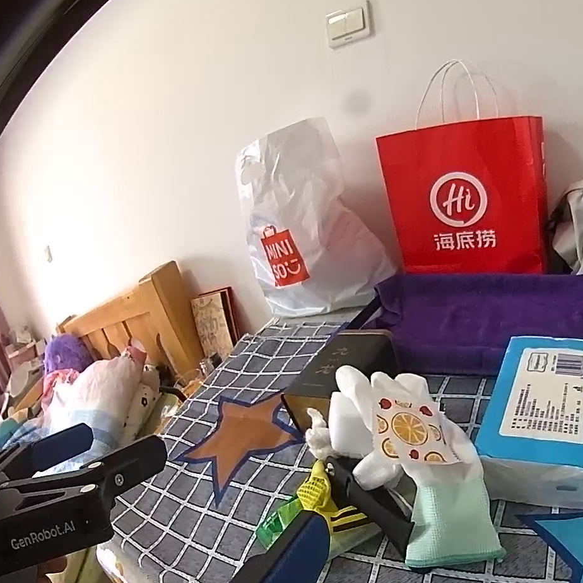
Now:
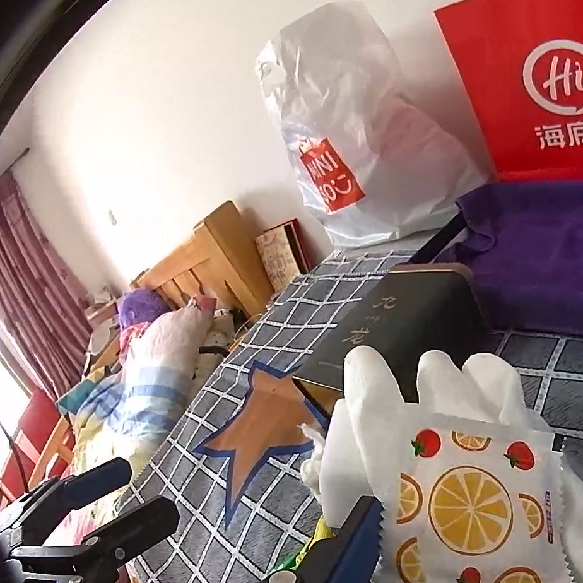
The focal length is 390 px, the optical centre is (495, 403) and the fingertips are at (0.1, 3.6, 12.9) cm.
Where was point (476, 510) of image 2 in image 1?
[412, 428]
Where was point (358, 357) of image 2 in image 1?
[346, 370]
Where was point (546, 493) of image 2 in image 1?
[439, 425]
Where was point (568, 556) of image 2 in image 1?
[454, 452]
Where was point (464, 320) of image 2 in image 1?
[388, 365]
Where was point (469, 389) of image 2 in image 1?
[400, 386]
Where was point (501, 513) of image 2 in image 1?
[422, 430]
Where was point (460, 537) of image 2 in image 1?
[407, 437]
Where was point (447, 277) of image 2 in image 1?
[377, 338]
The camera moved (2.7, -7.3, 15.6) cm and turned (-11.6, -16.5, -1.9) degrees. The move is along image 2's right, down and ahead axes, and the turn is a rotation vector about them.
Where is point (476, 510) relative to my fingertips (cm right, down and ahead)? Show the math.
Match in image 1: (412, 428)
Lens distortion: small
With the camera's turn undone = (412, 428) rotated by (11.6, 16.5, 1.9) degrees = (526, 348)
Disparity in y = 348 - 510 = -162 px
Pixels from centre = 348 - 403 = -55 px
Depth = (focal length * move down - pixels from centre * move ahead) / disparity = (390 * (-7.3) - (-55) * 15.6) / (-162) = (-2847 - (-858)) / (-162) = -1989 / (-162) = 12.3 cm
Right of the camera = (x - centre x) * depth / focal length = (476 - 495) * 12.3 / 390 = -0.6 cm
Down from the camera = (y - centre y) * depth / focal length = (510 - 403) * 12.3 / 390 = 3.4 cm
From the fingertips = (right, down, depth) - fingertips = (-0.6, 3.4, 12.3) - (0.1, 3.6, 12.9) = (-0.7, -0.2, -0.6) cm
Between the fingers? yes
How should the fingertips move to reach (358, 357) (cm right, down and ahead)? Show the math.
Match in image 1: (346, 370)
Lens distortion: small
With the camera's turn undone = (346, 370) rotated by (11.6, 16.5, 1.9) degrees = (464, 289)
Disparity in x = 464 - 358 = 106 px
Pixels from centre = 464 - 495 = -31 px
Depth = (focal length * move right - pixels from centre * move ahead) / disparity = (390 * 2.7 - (-31) * 15.6) / 106 = (1053 - (-483.6)) / 106 = 1536.6 / 106 = 14.5 cm
Right of the camera: about -5.3 cm
Down from the camera: about -1.8 cm
From the fingertips = (right, down, depth) - fingertips = (-5.3, -1.8, 14.5) - (0.1, 3.6, 12.9) = (-5.4, -5.4, 1.6) cm
Between the fingers? no
